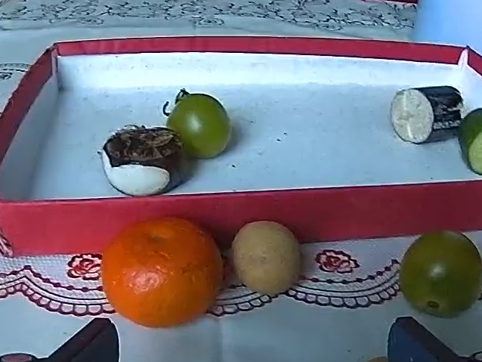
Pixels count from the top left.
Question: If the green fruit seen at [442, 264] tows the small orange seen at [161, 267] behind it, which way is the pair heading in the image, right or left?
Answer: Right

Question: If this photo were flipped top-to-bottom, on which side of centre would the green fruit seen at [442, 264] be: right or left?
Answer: Right

